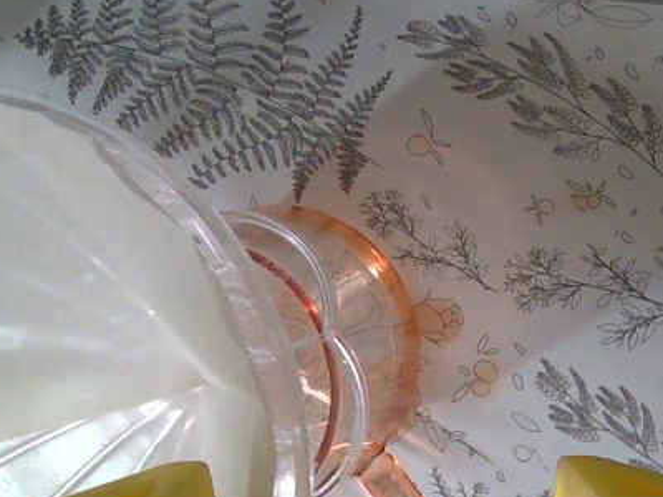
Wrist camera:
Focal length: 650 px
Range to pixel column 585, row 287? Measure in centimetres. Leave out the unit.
22.8
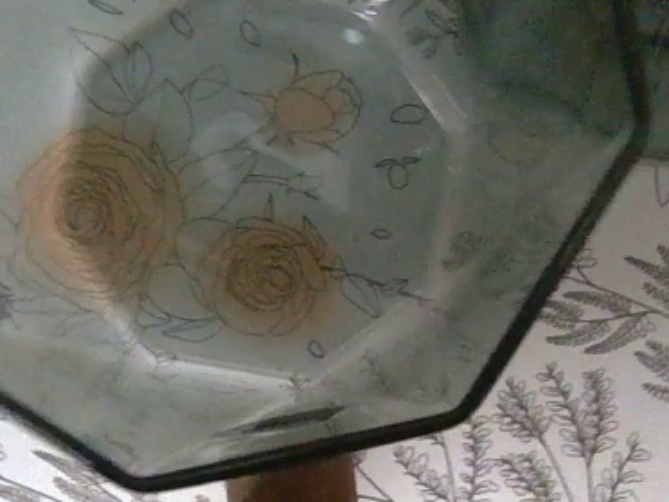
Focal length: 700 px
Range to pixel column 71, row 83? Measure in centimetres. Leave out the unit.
15.9
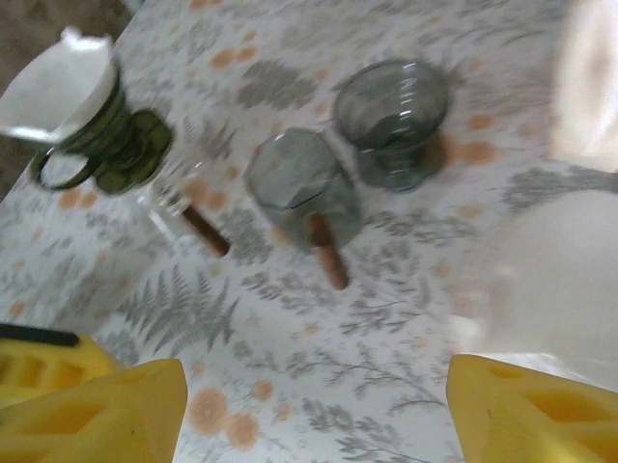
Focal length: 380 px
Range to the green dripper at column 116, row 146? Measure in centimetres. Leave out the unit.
32.5
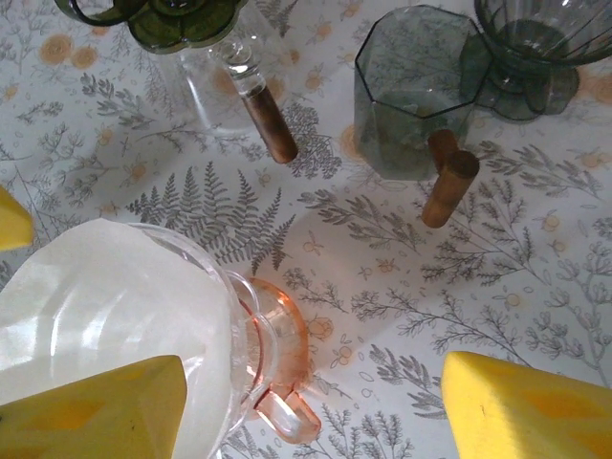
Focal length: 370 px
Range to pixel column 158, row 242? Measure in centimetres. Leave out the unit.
14.9
